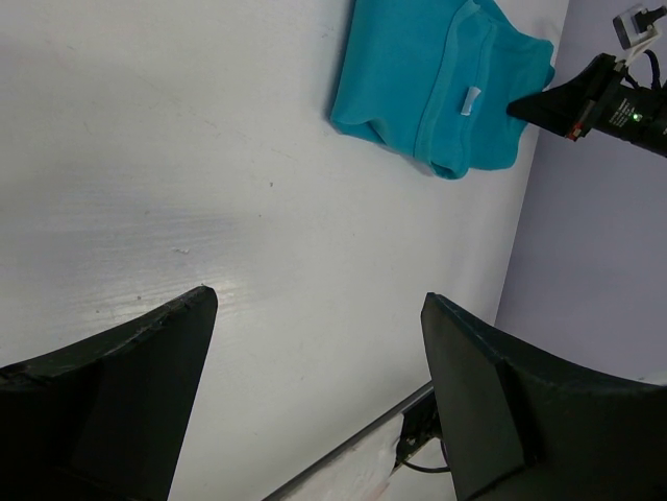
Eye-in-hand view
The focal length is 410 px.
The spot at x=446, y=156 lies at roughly 15.4 inches from the camera.
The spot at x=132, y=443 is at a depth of 3.6 inches.
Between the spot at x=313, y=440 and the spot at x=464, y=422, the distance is 13.3 inches.
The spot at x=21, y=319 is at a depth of 7.4 inches.
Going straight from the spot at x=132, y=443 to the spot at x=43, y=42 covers 6.7 inches.
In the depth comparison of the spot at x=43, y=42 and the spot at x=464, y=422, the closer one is the spot at x=464, y=422.
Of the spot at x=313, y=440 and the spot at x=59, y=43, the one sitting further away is the spot at x=313, y=440.
